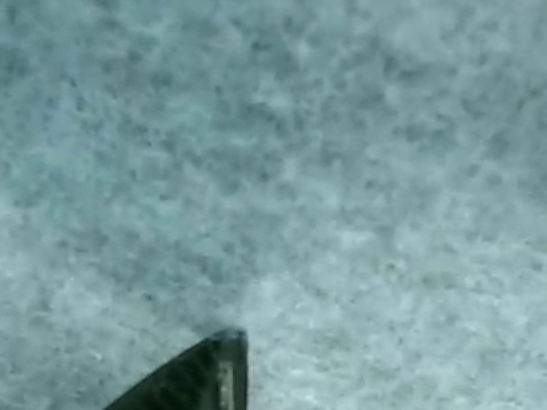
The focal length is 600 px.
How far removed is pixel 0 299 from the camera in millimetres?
125

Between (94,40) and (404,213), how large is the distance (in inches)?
2.48

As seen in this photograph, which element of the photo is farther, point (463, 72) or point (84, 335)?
point (84, 335)

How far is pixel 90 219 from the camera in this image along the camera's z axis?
11.7cm

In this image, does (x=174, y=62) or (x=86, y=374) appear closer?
(x=174, y=62)

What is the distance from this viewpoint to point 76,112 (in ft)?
0.359

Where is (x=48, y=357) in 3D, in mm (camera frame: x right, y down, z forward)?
(-48, 33, 131)

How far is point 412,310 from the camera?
0.399 ft

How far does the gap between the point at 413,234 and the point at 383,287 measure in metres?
0.013

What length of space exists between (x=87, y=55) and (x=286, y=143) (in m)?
0.037

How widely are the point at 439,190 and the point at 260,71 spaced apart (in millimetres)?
39

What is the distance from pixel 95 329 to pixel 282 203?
0.161 feet

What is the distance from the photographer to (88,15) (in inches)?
4.07

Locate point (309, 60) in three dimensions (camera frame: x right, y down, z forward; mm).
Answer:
(6, -25, 104)

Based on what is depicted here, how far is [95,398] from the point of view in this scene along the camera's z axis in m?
0.134

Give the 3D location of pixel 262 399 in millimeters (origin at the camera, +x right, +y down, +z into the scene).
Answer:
(-2, 42, 129)

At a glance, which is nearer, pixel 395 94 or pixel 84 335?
pixel 395 94

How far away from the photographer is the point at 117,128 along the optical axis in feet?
0.362

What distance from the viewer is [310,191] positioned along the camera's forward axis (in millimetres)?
113

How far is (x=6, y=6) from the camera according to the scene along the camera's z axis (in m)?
0.103

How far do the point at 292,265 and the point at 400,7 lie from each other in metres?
0.051
